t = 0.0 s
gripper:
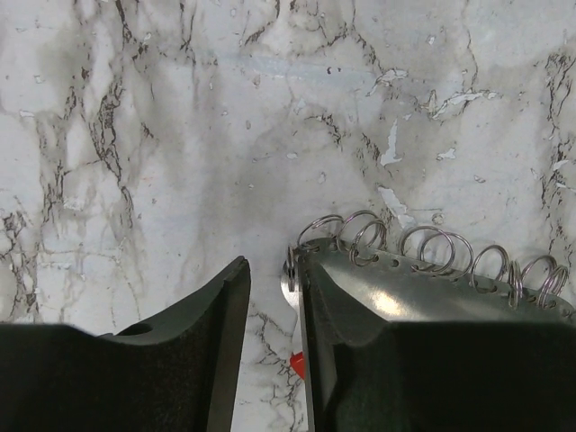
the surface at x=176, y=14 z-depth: 0.148 metres
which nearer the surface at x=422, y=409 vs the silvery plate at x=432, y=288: the surface at x=422, y=409
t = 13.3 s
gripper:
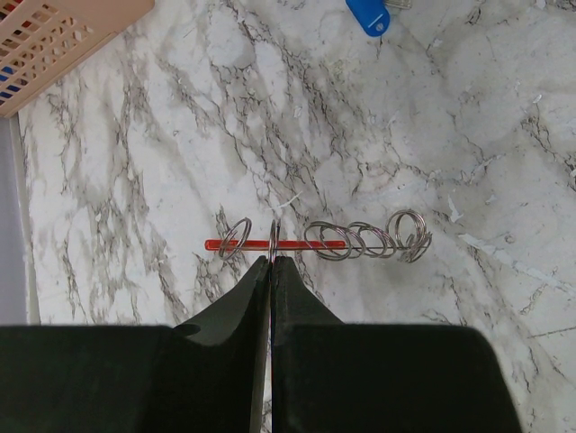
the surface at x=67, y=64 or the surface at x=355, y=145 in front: the surface at x=355, y=145
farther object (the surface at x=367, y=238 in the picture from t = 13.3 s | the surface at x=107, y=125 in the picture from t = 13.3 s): the surface at x=107, y=125 in the picture from t = 13.3 s
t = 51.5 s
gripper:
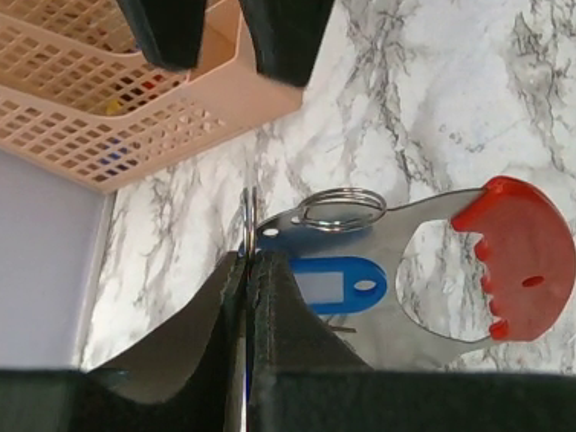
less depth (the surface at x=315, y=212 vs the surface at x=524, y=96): the surface at x=315, y=212
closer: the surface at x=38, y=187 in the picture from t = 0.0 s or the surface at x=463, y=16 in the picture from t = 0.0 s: the surface at x=463, y=16 in the picture from t = 0.0 s
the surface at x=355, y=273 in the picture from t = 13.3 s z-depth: 0.287 metres
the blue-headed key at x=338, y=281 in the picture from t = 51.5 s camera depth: 0.156 metres
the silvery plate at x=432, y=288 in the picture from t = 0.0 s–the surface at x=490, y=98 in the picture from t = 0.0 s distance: 0.090 metres
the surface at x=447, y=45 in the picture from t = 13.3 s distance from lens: 0.264 metres
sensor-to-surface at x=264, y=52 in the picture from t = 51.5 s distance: 0.130 metres
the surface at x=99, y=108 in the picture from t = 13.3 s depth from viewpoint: 0.439 metres
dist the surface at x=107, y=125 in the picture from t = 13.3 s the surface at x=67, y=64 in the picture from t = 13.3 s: 0.115 metres
